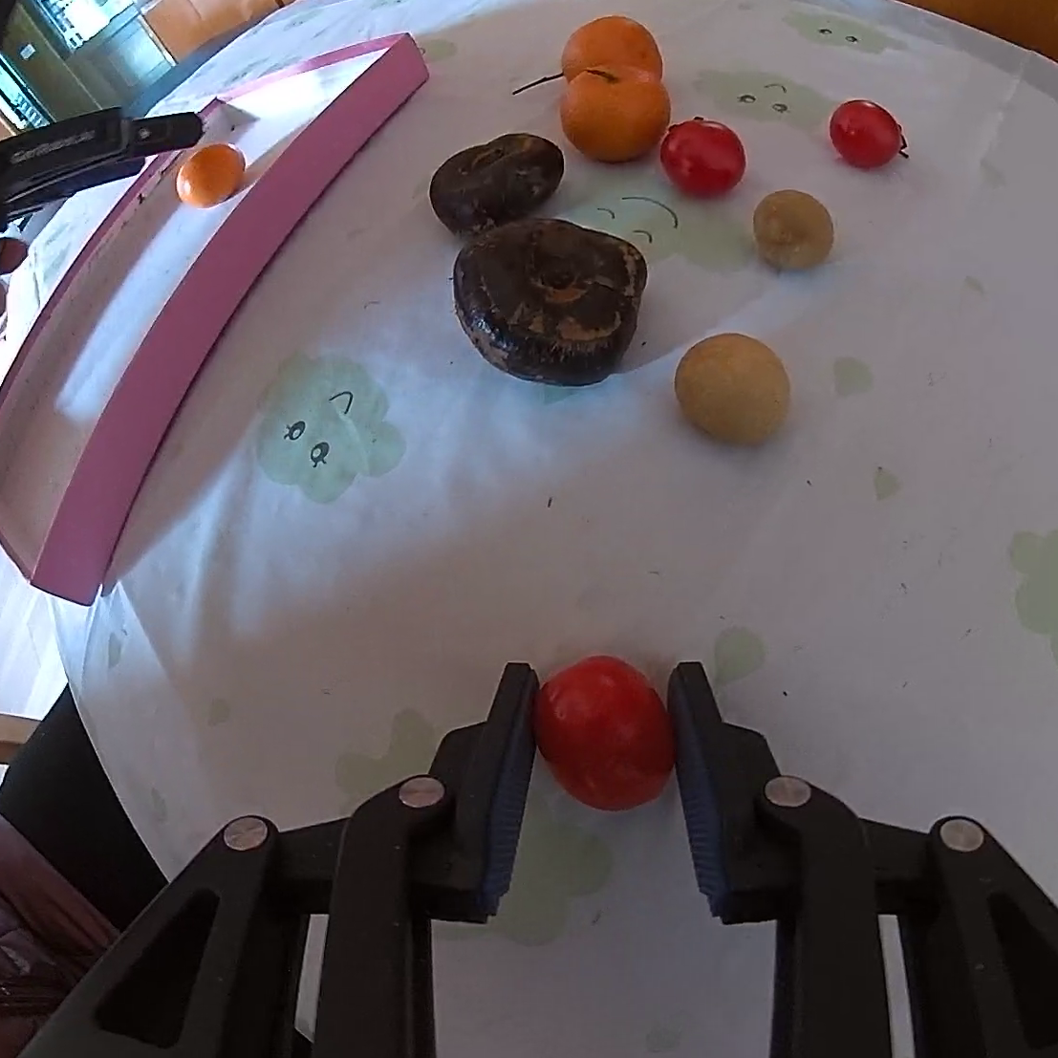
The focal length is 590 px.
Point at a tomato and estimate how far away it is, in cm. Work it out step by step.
Pixel: (601, 722)
Edge pixels: (548, 764), (664, 706)
Size in the image = sqrt((664 - 548)**2 + (764 - 706)**2) = 130 px
Physical size ~ 2.5 cm
Depth = focal length * physical size / size in the image = 590 * 2.5 / 130 = 11.3 cm
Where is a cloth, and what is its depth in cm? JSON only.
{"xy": [1042, 566], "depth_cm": 11.7}
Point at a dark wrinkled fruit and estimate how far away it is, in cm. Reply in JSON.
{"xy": [548, 294], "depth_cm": 13.9}
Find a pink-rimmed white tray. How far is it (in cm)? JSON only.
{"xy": [107, 363], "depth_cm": 21.3}
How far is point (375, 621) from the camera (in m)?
0.14
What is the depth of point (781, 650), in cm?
12.4
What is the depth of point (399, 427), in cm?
16.1
